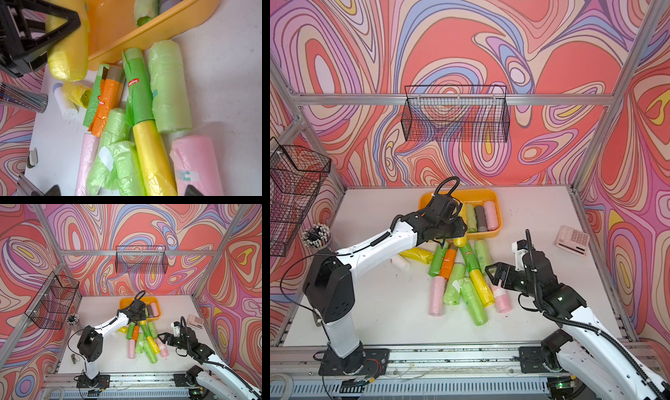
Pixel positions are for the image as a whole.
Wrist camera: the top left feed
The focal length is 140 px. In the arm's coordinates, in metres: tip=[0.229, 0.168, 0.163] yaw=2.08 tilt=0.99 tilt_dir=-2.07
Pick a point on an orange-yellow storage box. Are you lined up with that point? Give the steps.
Orange-yellow storage box: at (155, 30)
Going straight down, the gripper lands at: (177, 179)
Gap right in the picture ≈ -0.006 m
Gap up in the picture ≈ 0.217 m
Picture right, in the arm's axes = (cos(yaw), sin(yaw)) = (cos(2.08), sin(2.08)) = (-0.487, 0.873)
Picture up, in the arm's axes = (-sin(yaw), cos(yaw)) = (-0.873, -0.487)
Move = gap right * picture right + gap up * picture up = -0.006 * (-0.487, 0.873) + 0.217 * (-0.873, -0.487) = (-0.187, -0.111) m
Target = tip + move = (0.229, 0.168) + (-0.187, -0.111) = (0.042, 0.057) m
Length of the move = sqrt((-0.187)^2 + (-0.111)^2) = 0.217 m
Lined up (within 0.02 m)? 0.217 >= 0.02, so no
